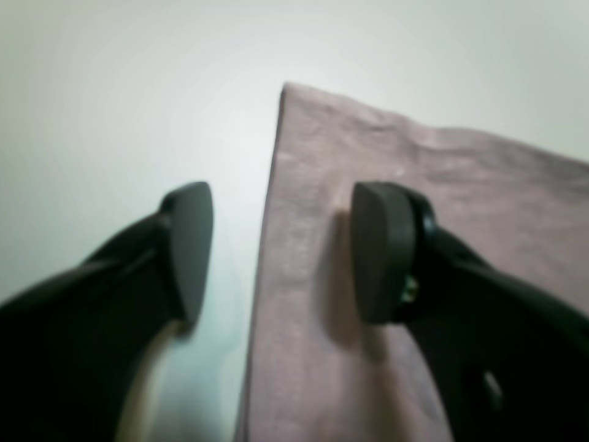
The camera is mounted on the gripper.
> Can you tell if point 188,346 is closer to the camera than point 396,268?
No
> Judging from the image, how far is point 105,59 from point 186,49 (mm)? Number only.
30
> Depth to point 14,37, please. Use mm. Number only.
120
